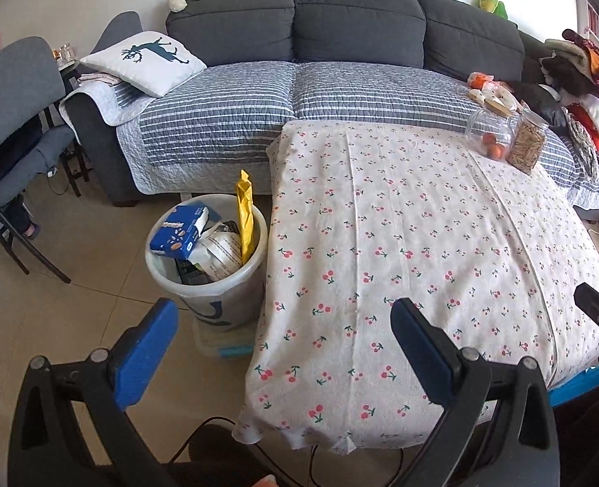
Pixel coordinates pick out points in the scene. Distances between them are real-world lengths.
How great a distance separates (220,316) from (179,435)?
0.349 m

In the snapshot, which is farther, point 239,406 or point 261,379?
point 239,406

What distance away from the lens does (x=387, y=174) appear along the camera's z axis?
1.363 feet

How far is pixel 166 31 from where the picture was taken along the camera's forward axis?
76.1 centimetres

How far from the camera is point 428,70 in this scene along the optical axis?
784 millimetres

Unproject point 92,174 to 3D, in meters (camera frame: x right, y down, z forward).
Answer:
(-1.198, -0.386, 1.077)

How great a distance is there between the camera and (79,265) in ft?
2.214

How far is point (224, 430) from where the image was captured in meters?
0.407

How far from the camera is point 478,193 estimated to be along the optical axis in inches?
15.16

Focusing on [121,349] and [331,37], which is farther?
[331,37]

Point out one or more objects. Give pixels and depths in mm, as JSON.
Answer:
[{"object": "yellow wrapper", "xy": [246, 216], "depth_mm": 339}, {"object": "blue snack box", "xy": [181, 231], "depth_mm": 331}, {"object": "white trash bucket", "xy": [228, 295], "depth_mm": 325}, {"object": "white bag", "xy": [222, 250], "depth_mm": 344}]

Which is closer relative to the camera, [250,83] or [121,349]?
[121,349]

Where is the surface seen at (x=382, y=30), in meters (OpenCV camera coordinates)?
(0.358, -0.854, 0.724)

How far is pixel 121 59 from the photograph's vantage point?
1.605ft

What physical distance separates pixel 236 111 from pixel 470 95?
714 mm

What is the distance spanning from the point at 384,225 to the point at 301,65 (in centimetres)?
82.1

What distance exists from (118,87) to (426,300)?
0.960 metres

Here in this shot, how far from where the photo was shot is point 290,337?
250mm
